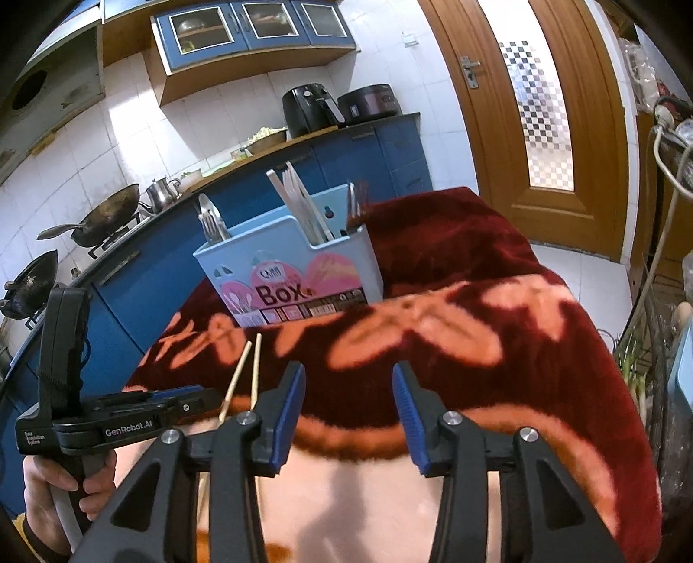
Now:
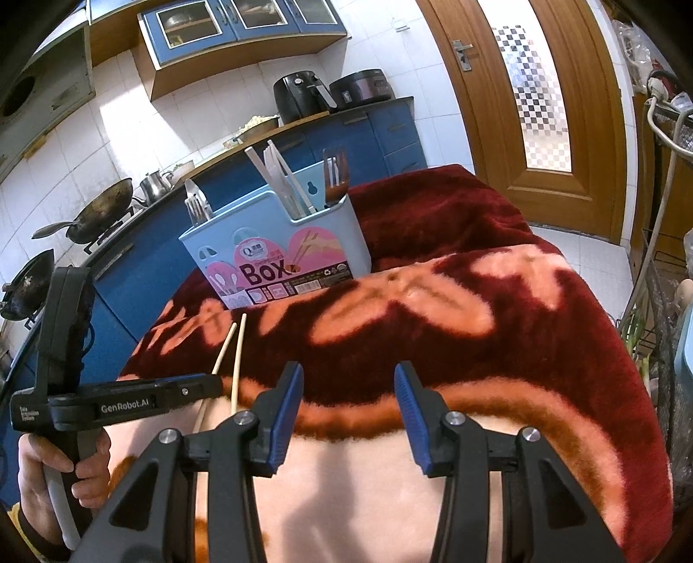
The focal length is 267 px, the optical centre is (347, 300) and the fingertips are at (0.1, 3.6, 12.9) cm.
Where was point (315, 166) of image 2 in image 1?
[333, 191]
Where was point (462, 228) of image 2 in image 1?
[473, 256]
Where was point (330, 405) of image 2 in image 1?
[351, 428]
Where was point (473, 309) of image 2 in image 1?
[484, 339]
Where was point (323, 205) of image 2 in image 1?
[340, 231]
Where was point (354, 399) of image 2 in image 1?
[374, 423]
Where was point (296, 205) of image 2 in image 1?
[314, 229]
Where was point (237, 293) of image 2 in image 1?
[250, 312]
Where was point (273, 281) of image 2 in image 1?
[288, 303]
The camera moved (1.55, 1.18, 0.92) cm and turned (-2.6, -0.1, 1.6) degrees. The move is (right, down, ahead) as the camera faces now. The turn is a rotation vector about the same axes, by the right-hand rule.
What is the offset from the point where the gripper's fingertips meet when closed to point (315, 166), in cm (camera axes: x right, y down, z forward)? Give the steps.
In image 1: (333, 191)
Lens distortion: too large to triangulate
Depth ≈ 24.6 cm
Right of the camera ≈ -3.3 cm
Down from the camera ≈ -13.7 cm
Offset = (right, down, depth) - fingertips = (-3.3, -13.7, 24.6) - (0.1, 3.6, 12.9) = (-3.4, -17.3, 11.7) cm
Would closing now pinch that exact spot? no
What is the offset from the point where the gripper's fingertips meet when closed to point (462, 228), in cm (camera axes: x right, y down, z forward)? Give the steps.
In image 1: (473, 256)
Lens distortion: too large to triangulate
Depth ≈ 26.1 cm
Right of the camera ≈ 12.5 cm
Down from the camera ≈ -7.8 cm
Offset = (right, down, depth) - fingertips = (12.5, -7.8, 26.1) - (0.1, 3.6, 12.9) = (12.4, -11.4, 13.2) cm
Would closing now pinch that exact spot? no
